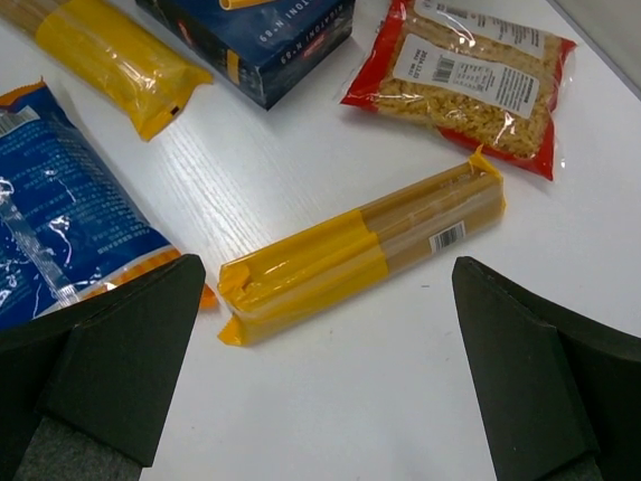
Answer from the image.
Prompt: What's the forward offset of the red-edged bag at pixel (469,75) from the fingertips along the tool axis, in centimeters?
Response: 29.7 centimeters

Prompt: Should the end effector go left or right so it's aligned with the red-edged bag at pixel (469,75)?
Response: right

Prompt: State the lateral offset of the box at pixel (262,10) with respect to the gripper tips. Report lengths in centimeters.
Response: 7.1 centimeters to the left

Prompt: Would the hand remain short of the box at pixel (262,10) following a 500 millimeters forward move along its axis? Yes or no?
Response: no

